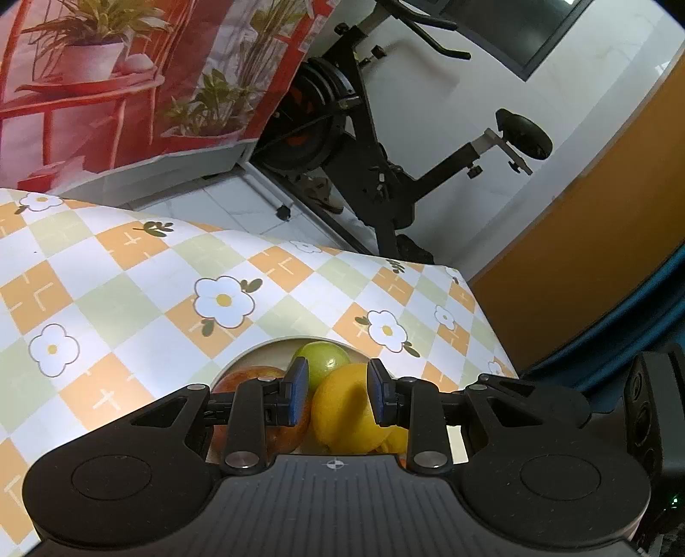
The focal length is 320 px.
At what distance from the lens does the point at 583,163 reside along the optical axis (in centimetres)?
90.9

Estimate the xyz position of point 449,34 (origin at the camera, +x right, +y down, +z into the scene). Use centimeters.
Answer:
(45.1, -101.6, 90.6)

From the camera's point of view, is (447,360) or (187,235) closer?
(187,235)

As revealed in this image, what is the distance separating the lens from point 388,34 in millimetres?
1009

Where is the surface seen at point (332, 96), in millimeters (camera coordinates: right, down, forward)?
(-10, -675, 970)

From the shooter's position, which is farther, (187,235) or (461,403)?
(187,235)

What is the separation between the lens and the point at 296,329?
293 mm

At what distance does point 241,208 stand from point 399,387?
1117 millimetres

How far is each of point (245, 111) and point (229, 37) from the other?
312 millimetres

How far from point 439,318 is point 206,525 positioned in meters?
0.419

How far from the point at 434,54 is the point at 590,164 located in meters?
0.817

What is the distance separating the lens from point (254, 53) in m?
0.706

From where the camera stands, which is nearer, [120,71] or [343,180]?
[120,71]

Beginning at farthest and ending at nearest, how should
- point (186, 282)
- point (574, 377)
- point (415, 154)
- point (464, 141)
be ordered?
point (415, 154), point (464, 141), point (574, 377), point (186, 282)

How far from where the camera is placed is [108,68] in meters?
0.402

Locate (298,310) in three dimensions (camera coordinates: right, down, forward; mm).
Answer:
(-36, 19, 309)

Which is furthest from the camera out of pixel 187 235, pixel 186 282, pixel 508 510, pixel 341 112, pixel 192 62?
pixel 341 112

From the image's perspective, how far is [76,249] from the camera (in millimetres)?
213

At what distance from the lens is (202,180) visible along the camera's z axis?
108.3 centimetres

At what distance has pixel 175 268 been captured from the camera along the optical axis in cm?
26.4

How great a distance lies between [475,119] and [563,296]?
78.4 cm

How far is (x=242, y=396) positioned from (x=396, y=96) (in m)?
1.366

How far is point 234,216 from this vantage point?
3.502 feet
